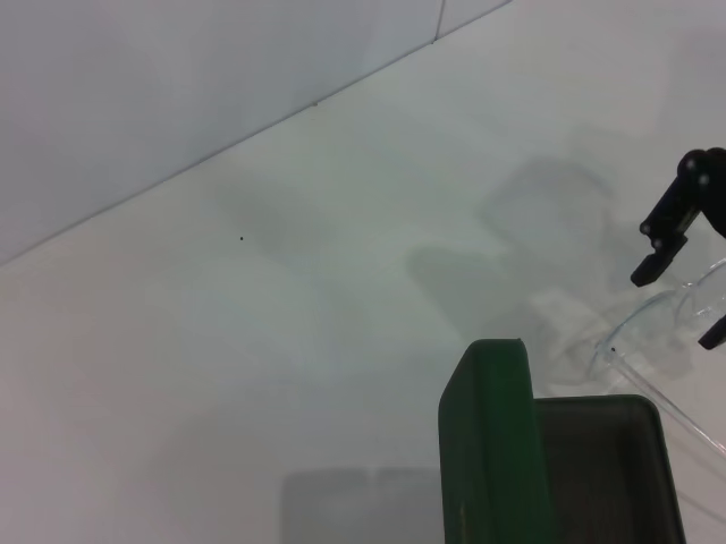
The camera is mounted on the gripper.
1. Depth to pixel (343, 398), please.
14 in.
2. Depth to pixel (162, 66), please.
15 in.
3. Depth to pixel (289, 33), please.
17 in.
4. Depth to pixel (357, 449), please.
13 in.
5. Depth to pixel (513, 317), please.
16 in.
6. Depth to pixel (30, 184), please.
15 in.
